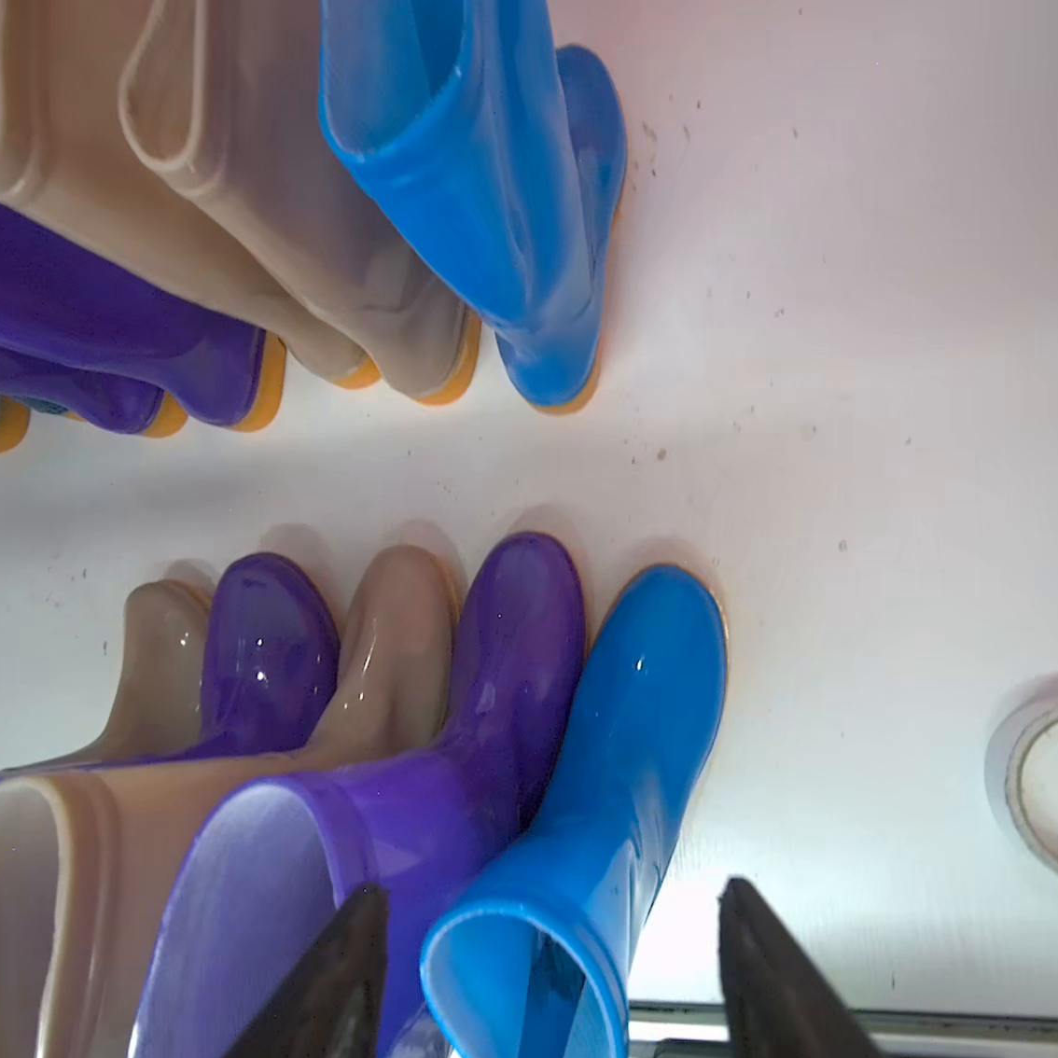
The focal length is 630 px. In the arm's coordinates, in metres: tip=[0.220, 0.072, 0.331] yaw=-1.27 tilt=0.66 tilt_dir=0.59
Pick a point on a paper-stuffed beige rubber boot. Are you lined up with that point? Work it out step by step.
Paper-stuffed beige rubber boot: at (223, 67)
Going straight down, the gripper lands at: (661, 741)
Offset right in the picture ≈ -0.128 m
Offset up in the picture ≈ 0.220 m
Picture right, in the arm's axes = (cos(yaw), sin(yaw)) = (cos(-1.27), sin(-1.27)) = (0.296, -0.955)
Picture up, in the arm's axes = (-sin(yaw), cos(yaw)) = (0.955, 0.296)
Move = offset right × picture right + offset up × picture up = -0.128 × (0.296, -0.955) + 0.220 × (0.955, 0.296) = (0.172, 0.187) m
Target = tip + move = (0.220, 0.072) + (0.172, 0.187) = (0.392, 0.259) m
Length of the move = √(0.172² + 0.187²) = 0.254 m
Lined up (within 0.02 m)? 0.254 ≥ 0.02, so no
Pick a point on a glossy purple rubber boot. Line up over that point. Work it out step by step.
Glossy purple rubber boot: at (235, 950)
Going straight down, the gripper lands at: (661, 741)
Offset right in the picture ≈ -0.108 m
Offset up in the picture ≈ -0.039 m
Picture right, in the arm's axes = (cos(yaw), sin(yaw)) = (cos(-1.27), sin(-1.27)) = (0.296, -0.955)
Picture up, in the arm's axes = (-sin(yaw), cos(yaw)) = (0.955, 0.296)
Move = offset right × picture right + offset up × picture up = -0.108 × (0.296, -0.955) + (-0.039) × (0.955, 0.296) = (-0.069, 0.092) m
Target = tip + move = (0.220, 0.072) + (-0.069, 0.092) = (0.151, 0.164) m
Length of the move = √((-0.069)² + 0.092²) = 0.115 m
Lined up already (within 0.02 m)? 0.115 ≥ 0.02, so no
